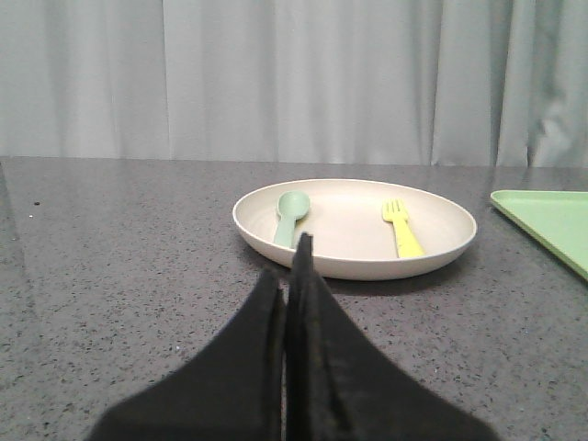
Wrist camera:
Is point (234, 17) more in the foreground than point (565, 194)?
No
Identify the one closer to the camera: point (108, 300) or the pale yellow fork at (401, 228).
point (108, 300)
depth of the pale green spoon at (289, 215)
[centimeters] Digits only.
46.7
